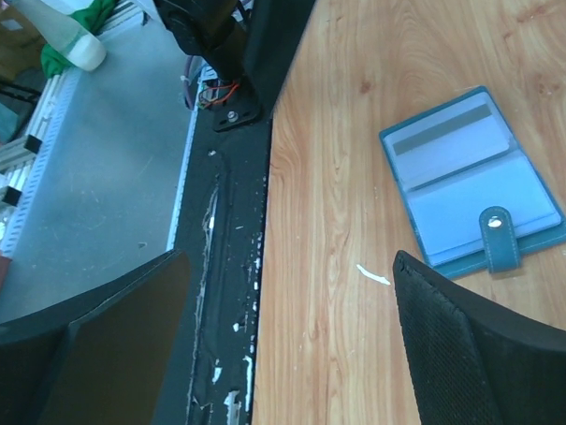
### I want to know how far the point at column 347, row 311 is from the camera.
0.334 metres

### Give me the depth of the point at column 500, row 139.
0.316 metres

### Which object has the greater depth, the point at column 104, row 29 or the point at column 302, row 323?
the point at column 104, row 29

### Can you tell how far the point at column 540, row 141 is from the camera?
0.310 metres

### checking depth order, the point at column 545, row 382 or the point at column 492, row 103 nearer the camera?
the point at column 545, row 382

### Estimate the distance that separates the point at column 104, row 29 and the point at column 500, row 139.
0.843 metres

